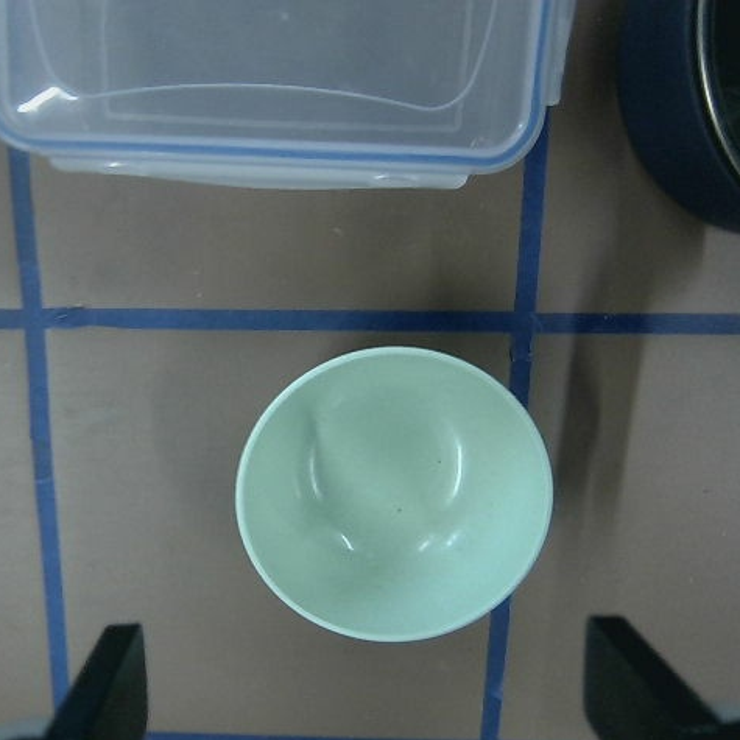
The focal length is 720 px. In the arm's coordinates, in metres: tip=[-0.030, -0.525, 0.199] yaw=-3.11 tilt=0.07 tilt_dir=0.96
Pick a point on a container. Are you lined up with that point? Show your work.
Container: at (259, 78)
Spot straight below the gripper: (347, 426)
Offset right in the picture: about -0.037 m
Offset up in the picture: about 0.160 m
Picture right, in the arm's axes = (cos(yaw), sin(yaw)) = (cos(-3.11), sin(-3.11)) = (-1.000, -0.032)
Picture up, in the arm's axes = (-sin(yaw), cos(yaw)) = (0.032, -1.000)
Move = offset right * picture right + offset up * picture up = -0.037 * (-1.000, -0.032) + 0.160 * (0.032, -1.000) = (0.042, -0.159) m
New position = tip + move = (-0.030, -0.525) + (0.042, -0.159) = (0.012, -0.684) m
Distance to move = sqrt(0.042^2 + (-0.159)^2) = 0.164 m
Lined up (within 0.02 m)? 0.164 >= 0.02, so no
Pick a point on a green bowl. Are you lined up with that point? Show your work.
Green bowl: at (394, 489)
Spot straight below the gripper: (347, 426)
Offset right in the picture: about 0.023 m
Offset up in the picture: about -0.034 m
Picture right, in the arm's axes = (cos(yaw), sin(yaw)) = (cos(-3.11), sin(-3.11)) = (-1.000, -0.032)
Picture up, in the arm's axes = (-sin(yaw), cos(yaw)) = (0.032, -1.000)
Move = offset right * picture right + offset up * picture up = 0.023 * (-1.000, -0.032) + (-0.034) * (0.032, -1.000) = (-0.024, 0.033) m
New position = tip + move = (-0.030, -0.525) + (-0.024, 0.033) = (-0.054, -0.492) m
Distance to move = sqrt((-0.024)^2 + 0.033^2) = 0.041 m
Lined up (within 0.02 m)? 0.041 >= 0.02, so no
